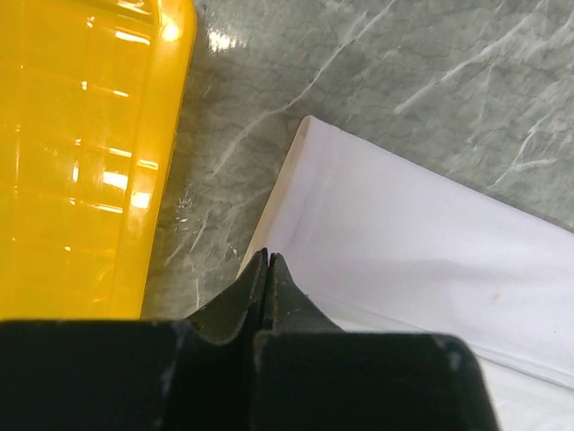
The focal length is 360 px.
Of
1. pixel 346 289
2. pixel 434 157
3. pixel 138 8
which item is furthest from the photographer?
pixel 346 289

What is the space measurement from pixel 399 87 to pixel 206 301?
160 mm

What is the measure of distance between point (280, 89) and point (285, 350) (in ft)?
0.54

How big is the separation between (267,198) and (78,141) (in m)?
0.10

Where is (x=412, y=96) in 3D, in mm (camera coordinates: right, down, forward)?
(66, -62, 189)

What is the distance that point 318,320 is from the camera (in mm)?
81

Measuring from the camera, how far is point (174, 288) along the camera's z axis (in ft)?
0.68

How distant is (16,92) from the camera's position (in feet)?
0.52

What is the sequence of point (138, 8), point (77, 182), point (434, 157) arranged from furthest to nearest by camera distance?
point (434, 157), point (77, 182), point (138, 8)

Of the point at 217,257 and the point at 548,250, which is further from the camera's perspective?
the point at 548,250

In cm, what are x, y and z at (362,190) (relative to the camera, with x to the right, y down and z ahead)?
(4.2, -1.4, 20.3)

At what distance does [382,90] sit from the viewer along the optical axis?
0.609 feet

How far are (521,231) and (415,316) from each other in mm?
87

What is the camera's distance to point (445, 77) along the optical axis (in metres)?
0.19

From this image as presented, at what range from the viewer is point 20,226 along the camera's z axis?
0.18 metres

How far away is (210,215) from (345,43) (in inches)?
4.36

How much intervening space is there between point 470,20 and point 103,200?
0.674 ft

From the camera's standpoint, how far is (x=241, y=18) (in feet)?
0.54

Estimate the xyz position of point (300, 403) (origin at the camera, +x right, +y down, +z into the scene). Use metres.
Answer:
(0.001, 0.016, 0.030)

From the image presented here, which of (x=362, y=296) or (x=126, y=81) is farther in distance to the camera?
(x=362, y=296)

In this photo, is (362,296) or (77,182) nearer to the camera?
(77,182)

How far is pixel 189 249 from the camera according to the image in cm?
20.0

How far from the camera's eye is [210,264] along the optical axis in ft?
0.67
